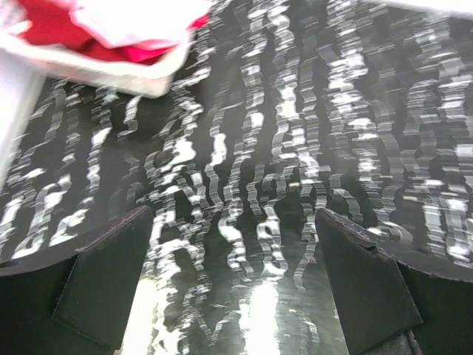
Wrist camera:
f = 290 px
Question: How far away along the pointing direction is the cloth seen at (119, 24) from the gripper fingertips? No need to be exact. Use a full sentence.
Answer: The along-axis distance from the fingertips to the cloth seen at (119, 24) works out to 27cm.

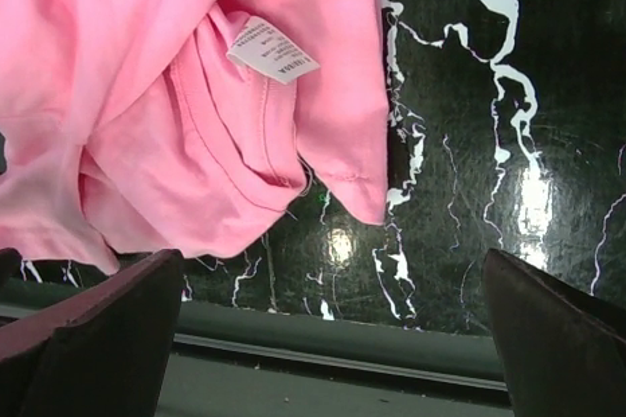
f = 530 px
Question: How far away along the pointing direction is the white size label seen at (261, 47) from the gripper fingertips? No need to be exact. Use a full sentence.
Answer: The along-axis distance from the fingertips to the white size label seen at (261, 47) works out to 11cm.

